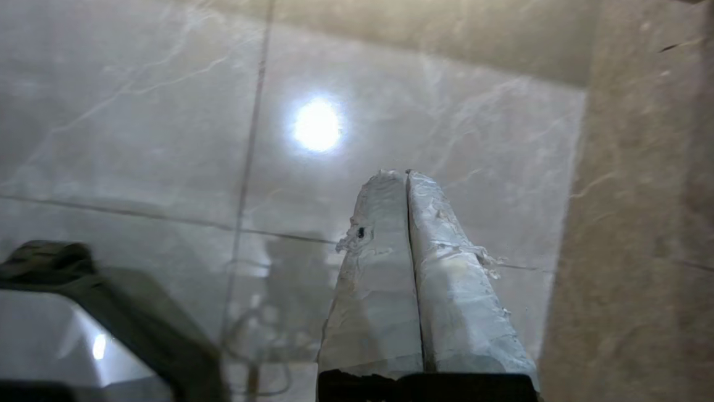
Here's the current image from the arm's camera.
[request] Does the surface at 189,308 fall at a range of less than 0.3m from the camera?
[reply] No.
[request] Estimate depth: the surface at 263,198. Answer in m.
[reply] 0.588m.
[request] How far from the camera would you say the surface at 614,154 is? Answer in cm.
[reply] 56.8cm.
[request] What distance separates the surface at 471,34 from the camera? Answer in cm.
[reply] 62.6cm.
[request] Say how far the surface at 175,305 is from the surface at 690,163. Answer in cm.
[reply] 69.3cm.
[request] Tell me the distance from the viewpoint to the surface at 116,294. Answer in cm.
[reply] 50.2cm.
